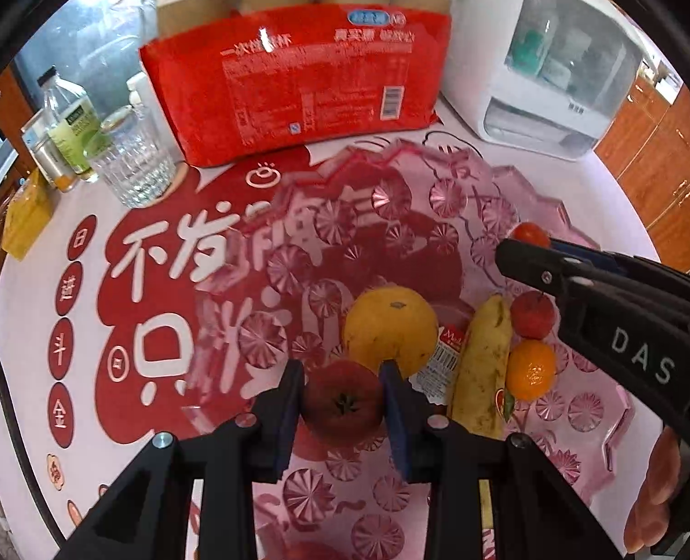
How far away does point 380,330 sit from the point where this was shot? 13.1 cm
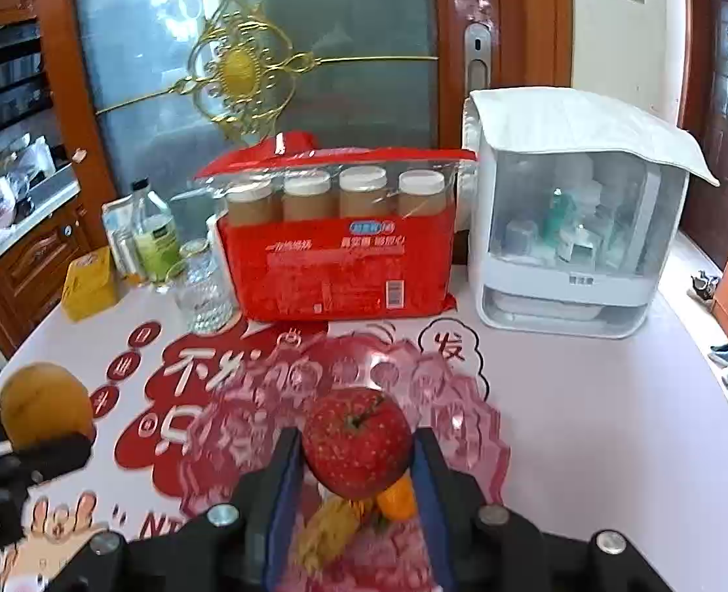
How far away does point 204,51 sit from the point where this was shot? 51.2 cm
